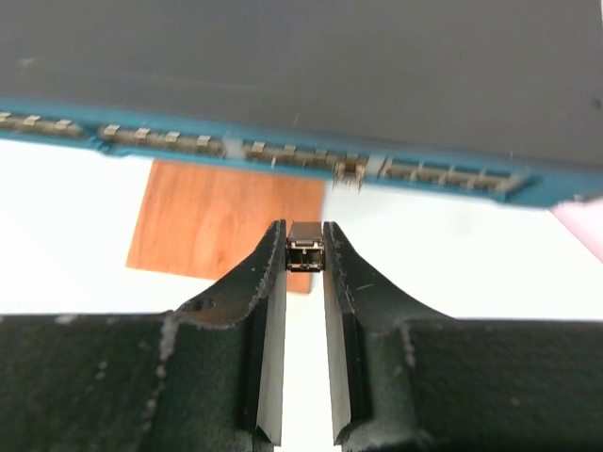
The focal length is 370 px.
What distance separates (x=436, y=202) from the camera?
0.449m

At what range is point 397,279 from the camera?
0.423 metres

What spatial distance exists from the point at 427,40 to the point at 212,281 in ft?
1.127

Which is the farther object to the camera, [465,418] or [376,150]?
[376,150]

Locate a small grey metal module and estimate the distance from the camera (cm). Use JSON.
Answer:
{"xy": [305, 247], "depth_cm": 13.2}

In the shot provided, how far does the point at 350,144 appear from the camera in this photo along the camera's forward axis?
0.164m

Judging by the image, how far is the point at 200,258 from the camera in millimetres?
432

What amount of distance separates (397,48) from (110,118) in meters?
0.132

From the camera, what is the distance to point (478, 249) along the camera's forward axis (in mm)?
430

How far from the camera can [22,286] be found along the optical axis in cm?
43.8

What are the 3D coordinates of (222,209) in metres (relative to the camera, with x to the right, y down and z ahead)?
(-0.101, -0.023, 0.450)

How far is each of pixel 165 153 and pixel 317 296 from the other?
272 mm

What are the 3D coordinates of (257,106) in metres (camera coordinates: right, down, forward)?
(-0.021, -0.052, 0.159)

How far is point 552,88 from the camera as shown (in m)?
0.161

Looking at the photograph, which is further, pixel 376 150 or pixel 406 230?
pixel 406 230

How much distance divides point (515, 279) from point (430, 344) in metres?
0.445

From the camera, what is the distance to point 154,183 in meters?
0.466

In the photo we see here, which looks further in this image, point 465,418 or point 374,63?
point 374,63
